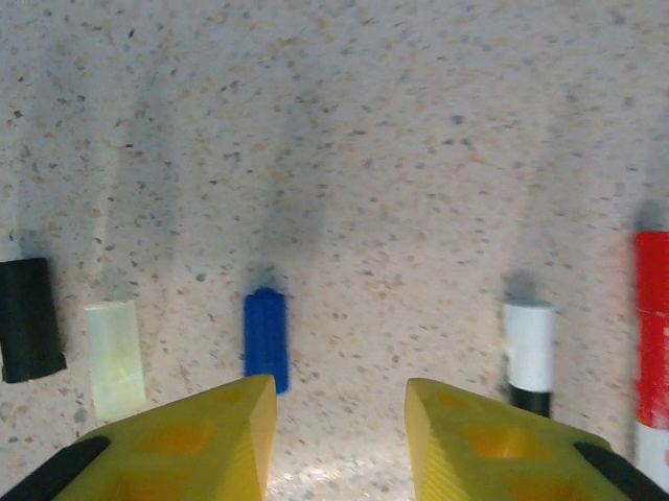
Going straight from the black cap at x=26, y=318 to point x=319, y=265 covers 0.09 meters.
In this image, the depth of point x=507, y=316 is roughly 0.15 meters.
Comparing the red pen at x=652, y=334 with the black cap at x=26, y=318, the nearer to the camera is the black cap.
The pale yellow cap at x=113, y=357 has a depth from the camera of 0.14 meters.
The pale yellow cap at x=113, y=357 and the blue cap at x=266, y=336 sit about 0.05 meters from each other.
